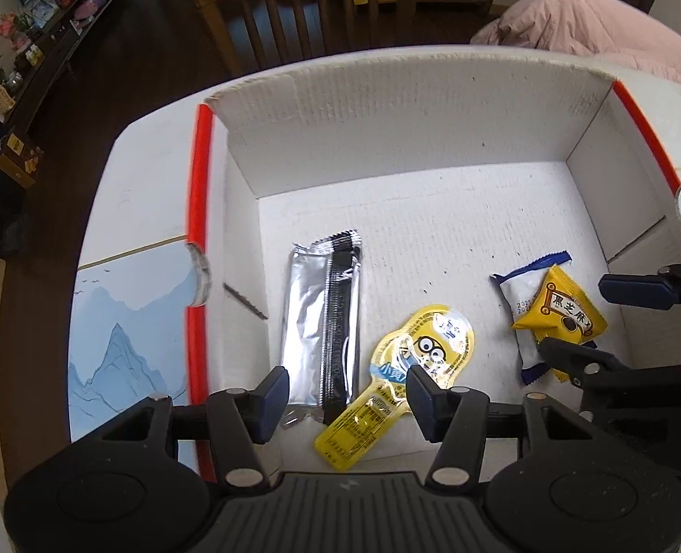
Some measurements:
Question: what is distance of the yellow sesame candy packet @ (561,313) to the camera
[inches]
Answer: 7.2 inches

Question: what depth is pixel (212,106) at
[inches]
Answer: 7.0 inches

Question: Which sits in front relative to the camera, pixel (82,315) or the white cardboard box @ (399,118)?
Answer: The white cardboard box @ (399,118)

Question: I want to know how far pixel (273,334) is from the camera. [inches]
Answer: 9.2 inches

Question: Tell me how far into the scene pixel (79,127) sits, measured from the camera. [inches]
Answer: 58.0 inches

Question: how far is it the yellow sesame candy packet @ (561,313) to the white cardboard box @ (399,118)
[inches]
Answer: 6.3 inches

Question: Judging by depth only, is pixel (227,190) nearer to the viewer than pixel (392,551)? Yes or no?
Answer: No

Question: How far away from the viewer does pixel (363,40) sit (inches)?
Answer: 55.7 inches

